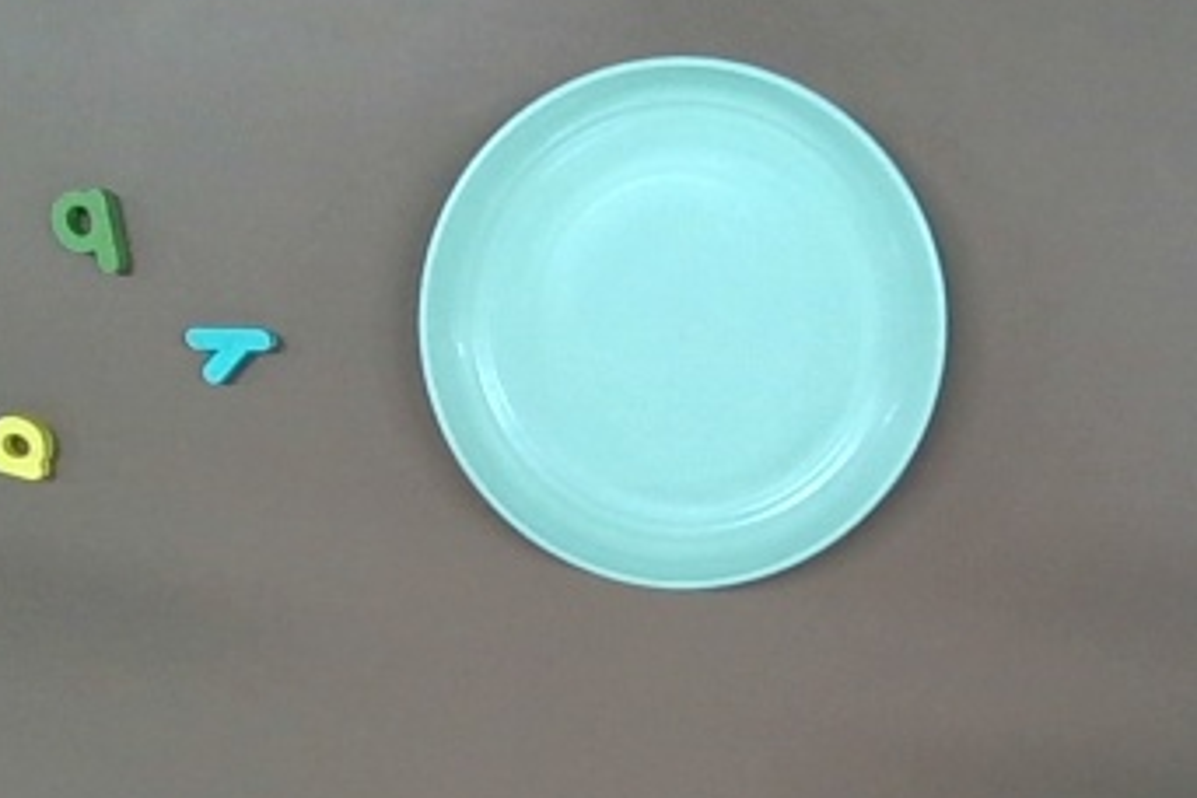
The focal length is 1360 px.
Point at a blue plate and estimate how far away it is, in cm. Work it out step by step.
Position in the image: (684, 278)
Endpoints: (682, 61), (682, 586)
Size in the image = 586 - 61 = 525 px
Physical size ≈ 19.9 cm
Distance from the camera = focal length · physical size / size in the image = 1360 · 19.9 / 525 = 51.6 cm
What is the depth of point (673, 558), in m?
0.545
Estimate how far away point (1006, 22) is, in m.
0.497
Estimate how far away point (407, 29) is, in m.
0.514
